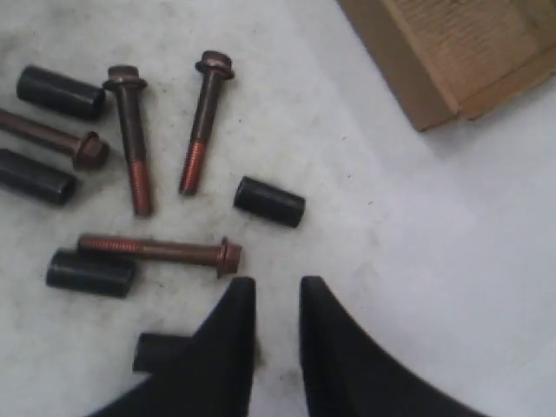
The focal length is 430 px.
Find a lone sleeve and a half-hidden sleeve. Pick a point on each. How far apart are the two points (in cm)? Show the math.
Lone sleeve: at (270, 202), depth ≈ 20.7 cm
Half-hidden sleeve: at (161, 352), depth ≈ 19.0 cm
Offset across the image ≈ 8.1 cm
Depth offset = 20.7 - 19.0 = 1.7 cm
Total distance = √(offset across the image² + depth offset²) = √(8.1² + 1.7²) = 8.3 cm
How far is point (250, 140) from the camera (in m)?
0.223
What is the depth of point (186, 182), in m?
0.207
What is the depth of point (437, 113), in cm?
21.8
